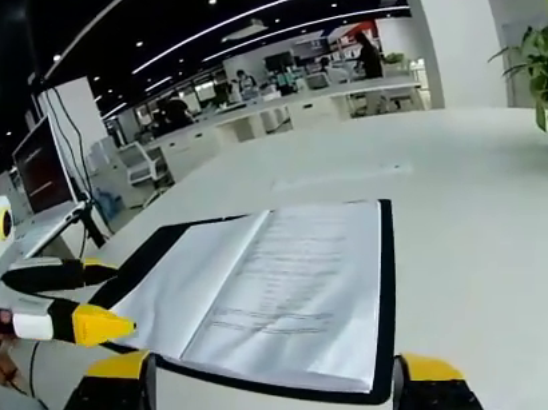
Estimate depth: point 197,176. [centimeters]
I'd say 94.4 centimeters.

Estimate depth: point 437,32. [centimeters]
I'd say 191.1 centimeters.

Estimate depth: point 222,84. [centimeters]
I'd say 563.1 centimeters.

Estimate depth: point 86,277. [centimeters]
I'd say 22.8 centimeters.

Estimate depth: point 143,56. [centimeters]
I'd say 451.9 centimeters.

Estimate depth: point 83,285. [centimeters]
I'd say 22.5 centimeters.

